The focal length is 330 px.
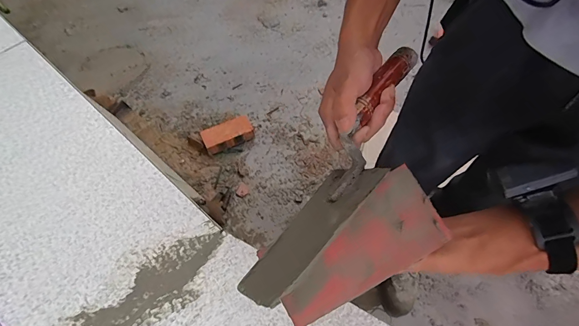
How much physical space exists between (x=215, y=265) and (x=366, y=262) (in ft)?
0.805

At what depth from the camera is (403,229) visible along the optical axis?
33.1 cm

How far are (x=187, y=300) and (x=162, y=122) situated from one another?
1.057 meters

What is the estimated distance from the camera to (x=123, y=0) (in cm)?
165.1

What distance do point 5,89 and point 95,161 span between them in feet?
0.859

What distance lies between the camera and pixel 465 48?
472 mm

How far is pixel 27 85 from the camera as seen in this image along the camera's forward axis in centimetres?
64.5

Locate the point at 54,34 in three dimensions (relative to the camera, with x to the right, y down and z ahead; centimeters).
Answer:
(-108.8, -59.3, 154.4)

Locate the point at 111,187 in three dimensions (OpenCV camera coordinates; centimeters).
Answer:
(-29.1, 4.0, 54.5)

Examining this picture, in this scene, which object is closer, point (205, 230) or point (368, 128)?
point (368, 128)

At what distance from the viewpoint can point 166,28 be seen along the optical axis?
160.7cm

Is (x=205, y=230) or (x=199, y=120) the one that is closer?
(x=205, y=230)

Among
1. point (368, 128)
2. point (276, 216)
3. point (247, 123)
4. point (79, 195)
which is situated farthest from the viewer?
point (247, 123)

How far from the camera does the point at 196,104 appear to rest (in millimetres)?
1434

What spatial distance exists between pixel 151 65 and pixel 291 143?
0.752 meters

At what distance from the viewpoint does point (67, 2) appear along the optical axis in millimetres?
1634

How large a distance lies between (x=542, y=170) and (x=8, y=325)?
2.170ft

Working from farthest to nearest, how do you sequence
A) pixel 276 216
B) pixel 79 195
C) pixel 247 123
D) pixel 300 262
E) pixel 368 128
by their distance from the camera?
1. pixel 247 123
2. pixel 276 216
3. pixel 79 195
4. pixel 368 128
5. pixel 300 262

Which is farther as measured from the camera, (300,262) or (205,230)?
(205,230)

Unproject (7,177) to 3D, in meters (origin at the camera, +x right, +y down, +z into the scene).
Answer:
(-0.465, 0.024, 0.550)

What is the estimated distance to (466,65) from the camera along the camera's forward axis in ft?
1.533

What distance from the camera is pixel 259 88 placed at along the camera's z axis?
4.866 feet

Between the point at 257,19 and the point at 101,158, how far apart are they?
1.304m
